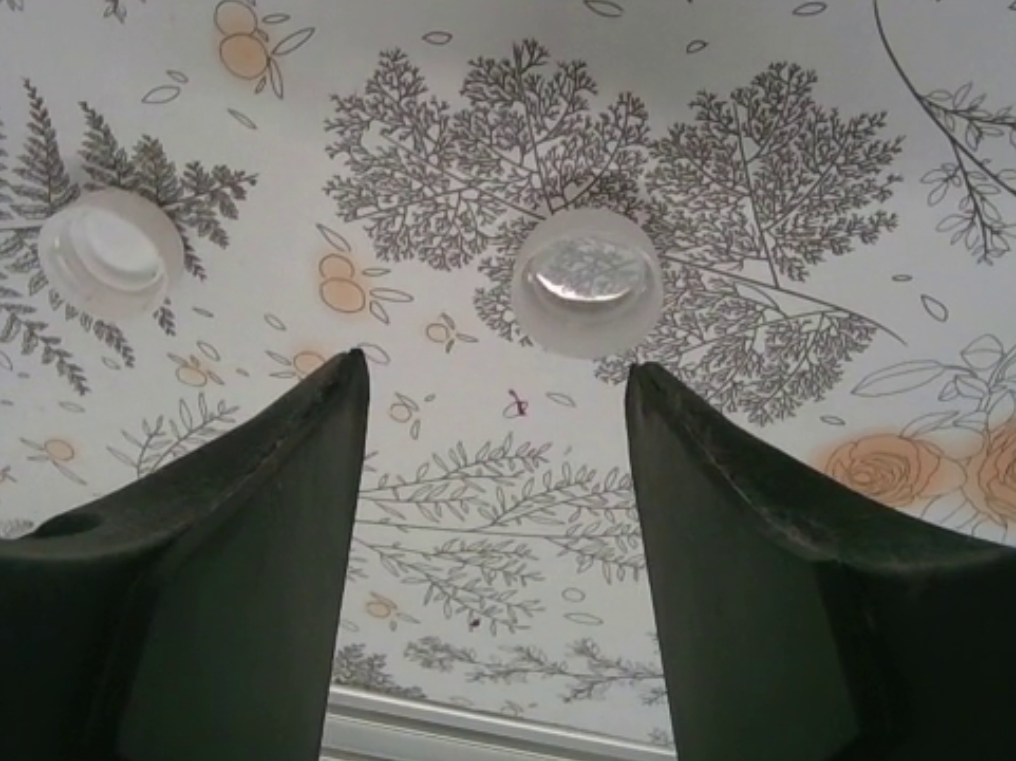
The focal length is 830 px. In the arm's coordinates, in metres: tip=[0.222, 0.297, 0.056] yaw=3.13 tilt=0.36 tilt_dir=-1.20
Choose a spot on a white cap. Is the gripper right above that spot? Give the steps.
White cap: pixel (588, 292)
Spot straight below the gripper: (524, 256)
Error right in the picture: about 0.015 m
Error up in the picture: about -0.010 m
Picture right, in the arm's axes = (cos(yaw), sin(yaw)) = (cos(3.13), sin(3.13)) = (-1.000, 0.012)
Picture up, in the arm's axes = (-sin(yaw), cos(yaw)) = (-0.012, -1.000)
Move = error right * picture right + error up * picture up = 0.015 * (-1.000, 0.012) + (-0.010) * (-0.012, -1.000) = (-0.015, 0.010) m
New position = tip + move = (0.222, 0.297) + (-0.015, 0.010) = (0.207, 0.307) m
Distance to move = sqrt((-0.015)^2 + 0.010^2) = 0.018 m
Lined up (within 0.02 m)? 0.018 < 0.02, so yes
